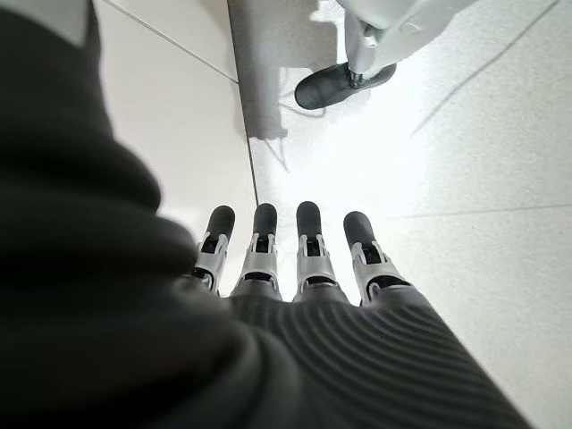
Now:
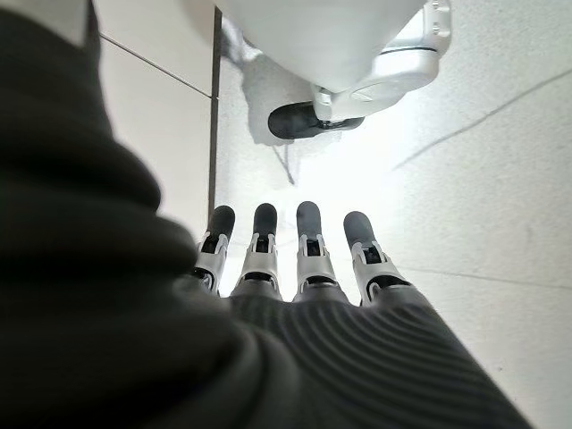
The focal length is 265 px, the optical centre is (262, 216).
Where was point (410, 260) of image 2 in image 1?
[467, 204]
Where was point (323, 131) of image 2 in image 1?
[353, 92]
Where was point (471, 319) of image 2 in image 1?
[542, 252]
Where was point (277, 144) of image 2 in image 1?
[306, 116]
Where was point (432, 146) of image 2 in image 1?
[471, 81]
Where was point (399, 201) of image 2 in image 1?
[445, 146]
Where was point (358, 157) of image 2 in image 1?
[393, 110]
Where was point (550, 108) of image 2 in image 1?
out of view
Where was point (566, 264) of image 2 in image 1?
out of view
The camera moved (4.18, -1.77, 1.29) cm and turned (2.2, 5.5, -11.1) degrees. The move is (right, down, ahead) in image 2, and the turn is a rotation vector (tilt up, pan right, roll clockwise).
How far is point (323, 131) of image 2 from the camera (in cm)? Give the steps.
Same point in image 1: (353, 92)
Lens distortion: small
Without the rotation = (353, 92) rotated by (-2.2, -5.5, 11.1) degrees = (344, 124)
Shift in x = 344 - 323 = 21 px
Pixels from centre = 344 - 262 = 82 px
Depth = (focal length * move right - pixels from centre * move ahead) / shift = (265 * 4.18 - 82 * 1.29) / 21 = (1107.7 - 105.78) / 21 = 1001.92 / 21 = 47.7 cm
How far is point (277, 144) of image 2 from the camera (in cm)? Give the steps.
Same point in image 1: (306, 116)
Lens distortion: small
Without the rotation = (306, 116) rotated by (-2.2, -5.5, 11.1) degrees = (297, 136)
Shift in x = 297 - 277 = 20 px
Pixels from centre = 297 - 262 = 35 px
Depth = (focal length * move right - pixels from centre * move ahead) / shift = (265 * 4.18 - 35 * 1.29) / 20 = (1107.7 - 45.15) / 20 = 1062.55 / 20 = 53.1 cm
